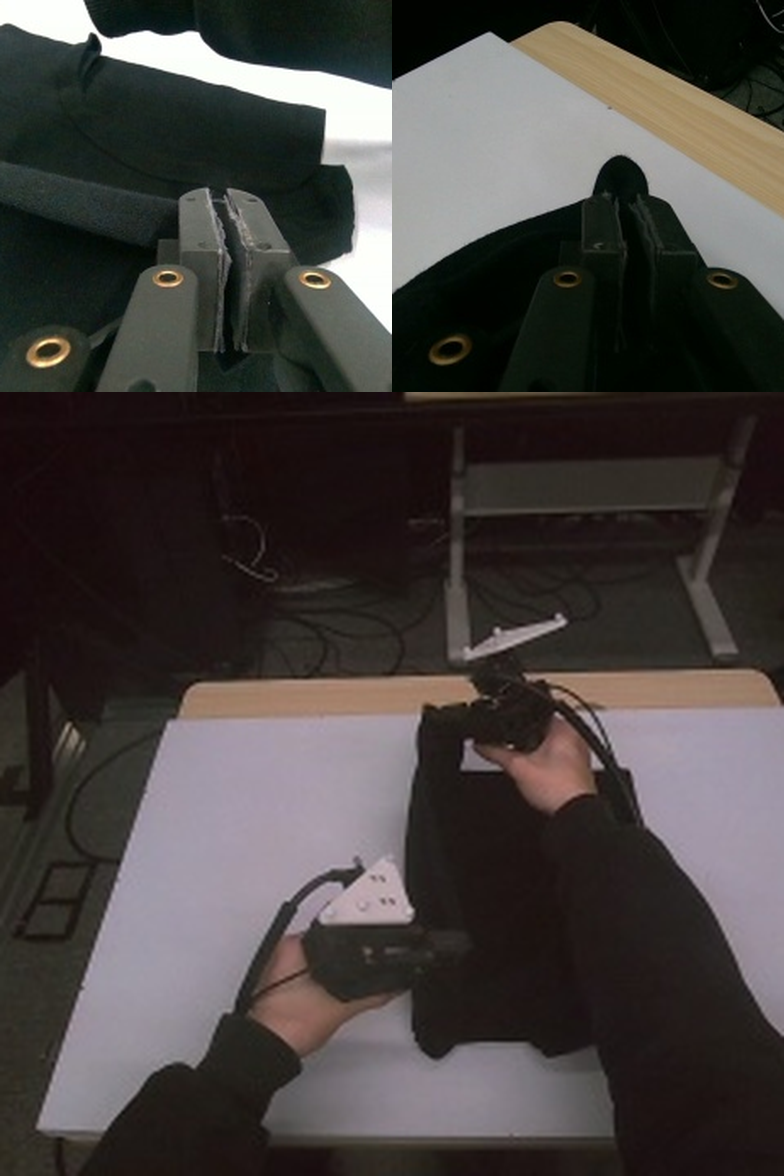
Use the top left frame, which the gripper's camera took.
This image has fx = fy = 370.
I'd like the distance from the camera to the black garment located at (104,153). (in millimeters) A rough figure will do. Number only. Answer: 253
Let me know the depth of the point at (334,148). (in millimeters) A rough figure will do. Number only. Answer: 281
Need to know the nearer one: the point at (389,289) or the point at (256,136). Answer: point at (389,289)
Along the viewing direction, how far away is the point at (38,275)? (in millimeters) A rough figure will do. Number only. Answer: 182
